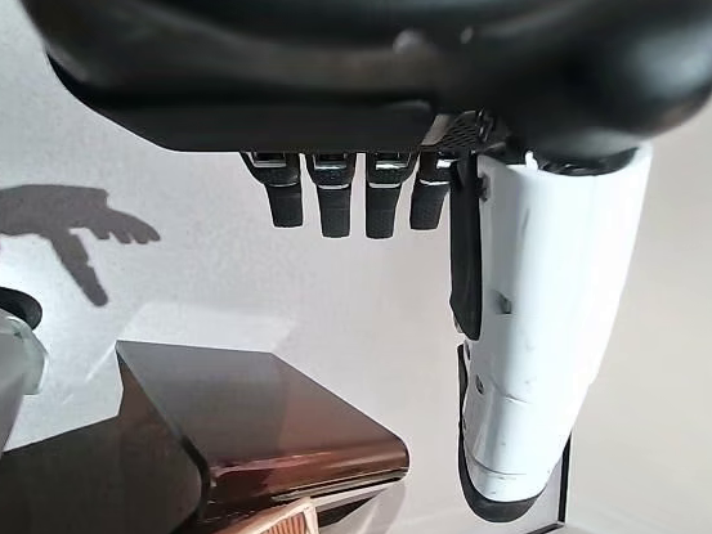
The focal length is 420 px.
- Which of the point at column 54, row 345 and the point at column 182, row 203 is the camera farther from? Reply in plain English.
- the point at column 182, row 203
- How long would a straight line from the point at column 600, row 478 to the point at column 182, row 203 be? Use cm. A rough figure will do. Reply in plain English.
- It's about 167 cm.
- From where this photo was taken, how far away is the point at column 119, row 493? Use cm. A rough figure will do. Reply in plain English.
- Depth: 62 cm.
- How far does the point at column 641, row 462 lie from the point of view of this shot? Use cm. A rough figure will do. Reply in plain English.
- About 139 cm.
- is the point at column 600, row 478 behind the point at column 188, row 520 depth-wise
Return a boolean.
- True
